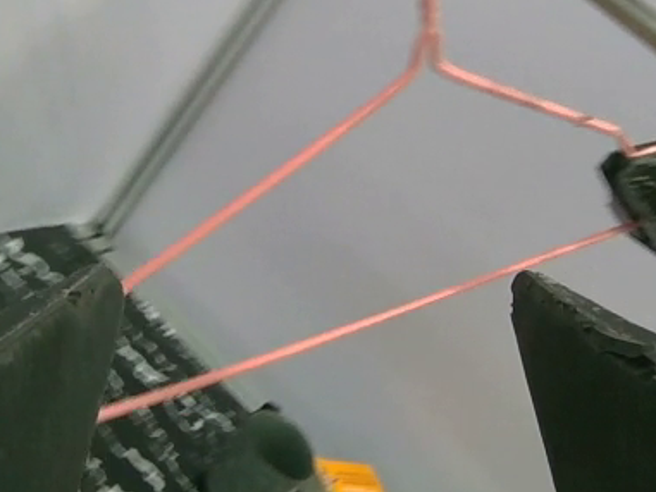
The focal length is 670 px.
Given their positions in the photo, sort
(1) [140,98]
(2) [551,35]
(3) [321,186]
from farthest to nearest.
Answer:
(3) [321,186], (1) [140,98], (2) [551,35]

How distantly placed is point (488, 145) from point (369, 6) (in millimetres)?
240

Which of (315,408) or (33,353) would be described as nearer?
(33,353)

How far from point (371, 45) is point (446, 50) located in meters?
0.100

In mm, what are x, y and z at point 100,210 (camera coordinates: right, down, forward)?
(-341, -54, 1004)

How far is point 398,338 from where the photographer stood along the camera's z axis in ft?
3.005

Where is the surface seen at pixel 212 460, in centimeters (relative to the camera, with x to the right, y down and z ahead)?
(-12.4, 22.9, 73.9)

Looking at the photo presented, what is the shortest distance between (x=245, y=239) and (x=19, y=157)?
1.081 feet

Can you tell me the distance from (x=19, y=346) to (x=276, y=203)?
84.8cm

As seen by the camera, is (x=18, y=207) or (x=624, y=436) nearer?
(x=624, y=436)

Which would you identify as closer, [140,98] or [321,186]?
[140,98]

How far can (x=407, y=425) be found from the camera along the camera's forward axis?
931 millimetres

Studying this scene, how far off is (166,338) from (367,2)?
1.687 ft

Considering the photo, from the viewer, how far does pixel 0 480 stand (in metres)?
0.095

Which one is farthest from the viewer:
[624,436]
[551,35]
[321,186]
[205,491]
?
[321,186]

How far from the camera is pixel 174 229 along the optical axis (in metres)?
1.000

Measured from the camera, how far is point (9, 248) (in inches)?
32.26

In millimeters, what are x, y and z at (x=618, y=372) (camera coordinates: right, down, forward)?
(42, 18, 97)

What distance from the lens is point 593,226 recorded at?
2.676ft

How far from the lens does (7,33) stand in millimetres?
597

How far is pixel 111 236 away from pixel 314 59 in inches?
16.17

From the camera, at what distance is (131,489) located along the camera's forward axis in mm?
669

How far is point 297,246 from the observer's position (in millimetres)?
943
